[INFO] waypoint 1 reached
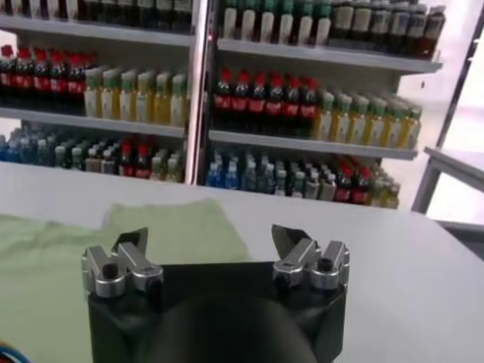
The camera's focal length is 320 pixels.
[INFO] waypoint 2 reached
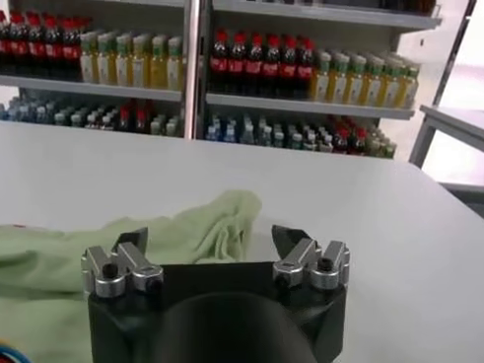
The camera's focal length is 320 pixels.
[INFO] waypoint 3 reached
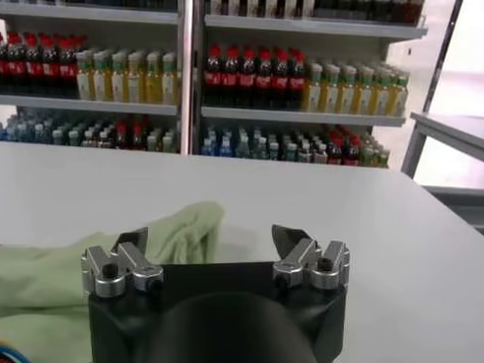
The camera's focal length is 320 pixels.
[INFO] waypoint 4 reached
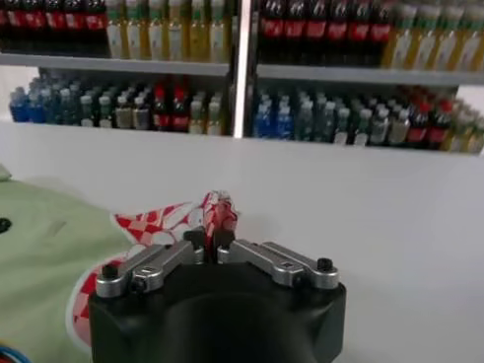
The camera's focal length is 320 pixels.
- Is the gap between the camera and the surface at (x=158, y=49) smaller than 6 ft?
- Yes.
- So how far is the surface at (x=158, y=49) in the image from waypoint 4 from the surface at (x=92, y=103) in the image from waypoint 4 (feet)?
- 1.1 ft.
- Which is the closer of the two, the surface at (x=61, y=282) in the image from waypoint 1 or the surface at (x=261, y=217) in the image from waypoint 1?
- The surface at (x=61, y=282) in the image from waypoint 1.
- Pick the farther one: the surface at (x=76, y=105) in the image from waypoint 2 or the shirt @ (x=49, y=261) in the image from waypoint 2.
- The surface at (x=76, y=105) in the image from waypoint 2.
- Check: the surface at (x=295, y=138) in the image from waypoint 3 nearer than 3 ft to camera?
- No.
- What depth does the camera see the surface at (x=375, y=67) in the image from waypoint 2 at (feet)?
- 4.3 ft.
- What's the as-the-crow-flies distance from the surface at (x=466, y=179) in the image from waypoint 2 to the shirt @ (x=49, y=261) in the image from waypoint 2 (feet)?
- 7.9 ft.
